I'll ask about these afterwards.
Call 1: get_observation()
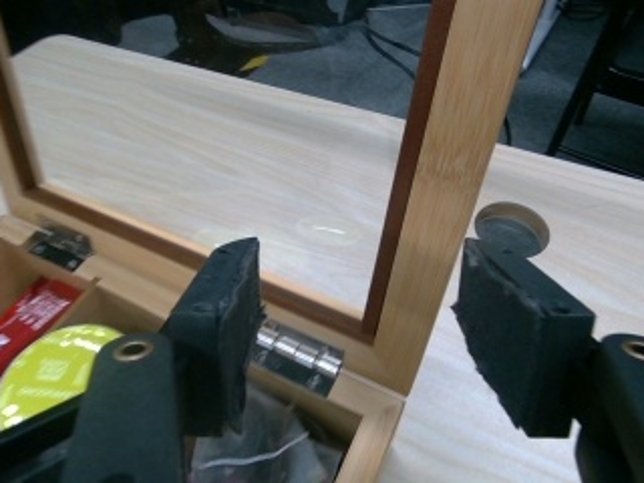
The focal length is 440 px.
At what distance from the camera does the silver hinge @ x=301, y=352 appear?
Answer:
Its depth is about 17.7 cm.
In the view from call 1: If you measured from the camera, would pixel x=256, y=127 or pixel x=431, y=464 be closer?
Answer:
It looks like pixel x=431, y=464 is nearer.
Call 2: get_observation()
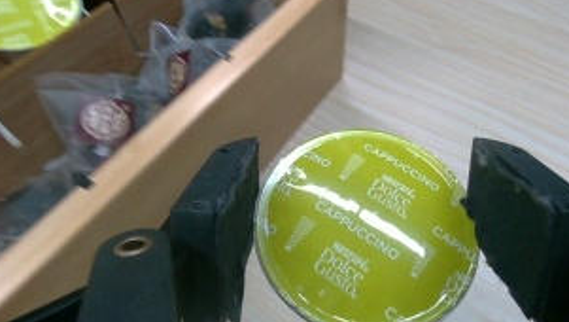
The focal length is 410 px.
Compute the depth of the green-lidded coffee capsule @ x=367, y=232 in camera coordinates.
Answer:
8.3 cm, roughly.
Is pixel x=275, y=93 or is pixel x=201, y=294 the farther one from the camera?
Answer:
Pixel x=275, y=93 is further.
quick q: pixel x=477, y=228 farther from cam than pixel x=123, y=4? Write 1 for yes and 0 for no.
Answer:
0
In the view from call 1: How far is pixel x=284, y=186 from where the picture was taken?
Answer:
I'd estimate 33.9 cm.
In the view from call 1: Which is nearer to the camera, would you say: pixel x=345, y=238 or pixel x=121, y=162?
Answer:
The closer one is pixel x=345, y=238.
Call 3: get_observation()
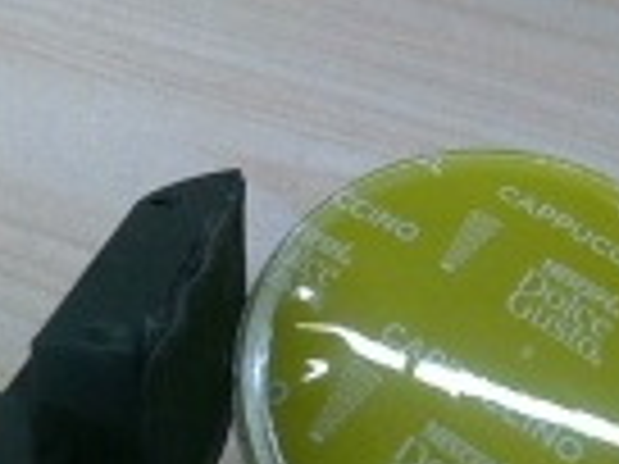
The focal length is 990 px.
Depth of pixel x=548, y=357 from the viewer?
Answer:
It's about 8.4 cm away.
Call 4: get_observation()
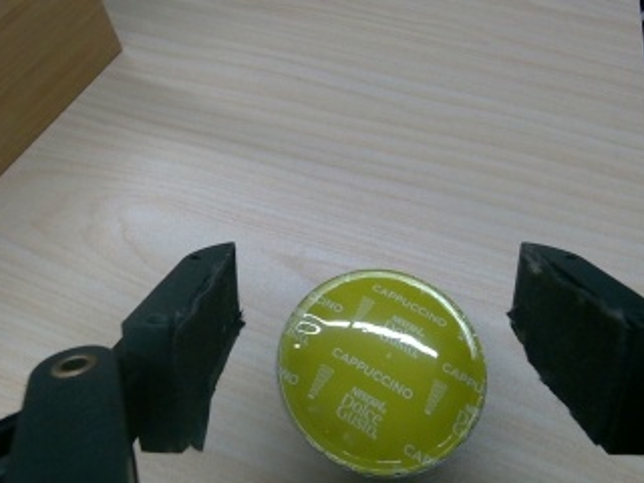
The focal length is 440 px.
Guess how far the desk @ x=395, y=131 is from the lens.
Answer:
It's 20.5 cm away.
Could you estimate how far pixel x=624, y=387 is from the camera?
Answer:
Pixel x=624, y=387 sits about 6.4 cm away.
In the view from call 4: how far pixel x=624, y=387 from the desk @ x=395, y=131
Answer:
Approximately 16.0 cm.
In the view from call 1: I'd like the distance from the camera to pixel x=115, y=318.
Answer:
Around 21.4 cm.
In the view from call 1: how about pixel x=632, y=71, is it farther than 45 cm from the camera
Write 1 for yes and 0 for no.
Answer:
1
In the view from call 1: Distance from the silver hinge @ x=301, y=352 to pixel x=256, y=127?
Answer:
Close to 25.8 cm.
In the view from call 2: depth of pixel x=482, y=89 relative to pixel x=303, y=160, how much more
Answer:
Looks like 15.6 cm.
